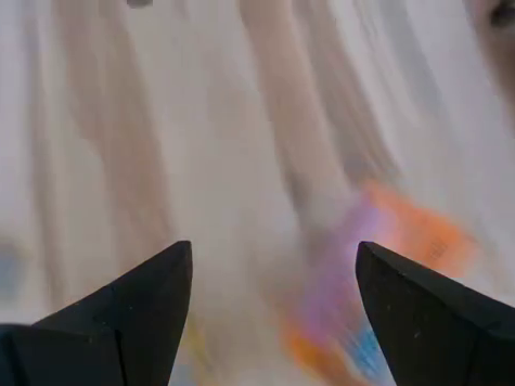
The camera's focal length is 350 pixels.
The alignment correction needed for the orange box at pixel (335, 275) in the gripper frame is 0.054 metres to the right and 0.080 metres down.
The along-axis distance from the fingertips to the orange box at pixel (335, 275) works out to 0.112 metres.
